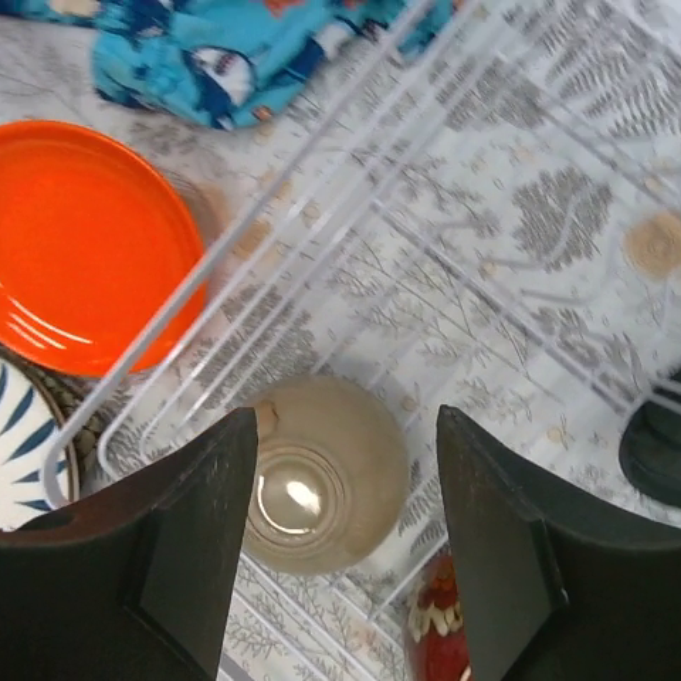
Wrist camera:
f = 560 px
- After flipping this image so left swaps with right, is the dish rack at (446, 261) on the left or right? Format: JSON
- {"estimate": "left"}
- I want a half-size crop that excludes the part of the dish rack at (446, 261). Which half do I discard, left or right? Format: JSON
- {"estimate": "right"}
